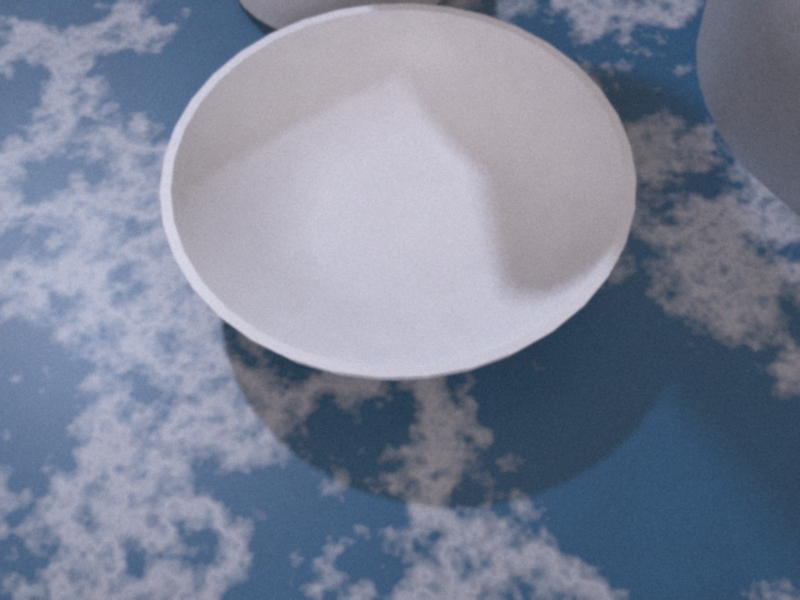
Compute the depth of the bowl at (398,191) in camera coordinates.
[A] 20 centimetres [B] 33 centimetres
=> [B] 33 centimetres
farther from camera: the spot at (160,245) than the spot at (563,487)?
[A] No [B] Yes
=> [B] Yes
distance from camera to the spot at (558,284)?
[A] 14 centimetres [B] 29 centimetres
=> [B] 29 centimetres
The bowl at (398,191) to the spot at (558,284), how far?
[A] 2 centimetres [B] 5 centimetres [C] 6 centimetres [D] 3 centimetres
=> [C] 6 centimetres
